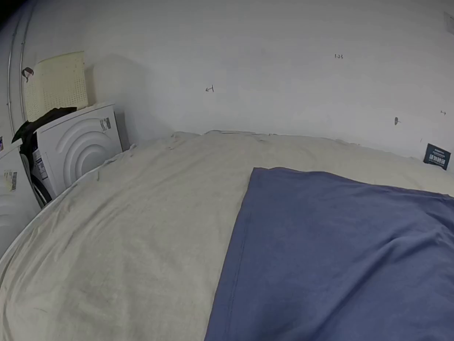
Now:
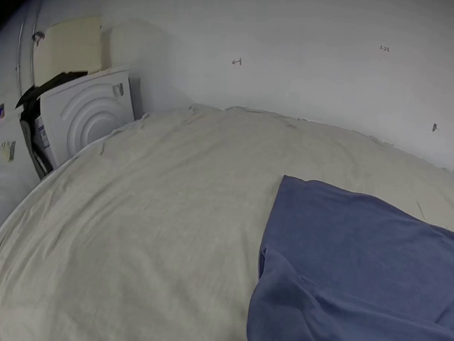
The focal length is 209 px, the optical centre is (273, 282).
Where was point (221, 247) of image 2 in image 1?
[201, 228]
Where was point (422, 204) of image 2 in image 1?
[380, 184]
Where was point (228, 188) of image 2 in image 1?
[207, 190]
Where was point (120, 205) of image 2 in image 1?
[121, 213]
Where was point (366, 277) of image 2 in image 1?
[318, 234]
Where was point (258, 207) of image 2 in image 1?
[230, 200]
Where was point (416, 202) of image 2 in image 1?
[374, 183]
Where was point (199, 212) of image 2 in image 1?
[184, 209]
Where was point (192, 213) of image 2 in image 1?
[179, 210]
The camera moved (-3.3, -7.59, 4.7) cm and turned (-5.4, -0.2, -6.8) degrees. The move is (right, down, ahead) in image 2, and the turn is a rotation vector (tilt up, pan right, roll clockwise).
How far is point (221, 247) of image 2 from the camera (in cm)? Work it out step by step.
Match in image 1: (201, 228)
Lens distortion: too large to triangulate
Estimated depth ≈ 22.3 cm
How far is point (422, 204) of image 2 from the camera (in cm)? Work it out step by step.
Match in image 1: (380, 184)
Lens distortion: too large to triangulate
Estimated depth ≈ 35.4 cm
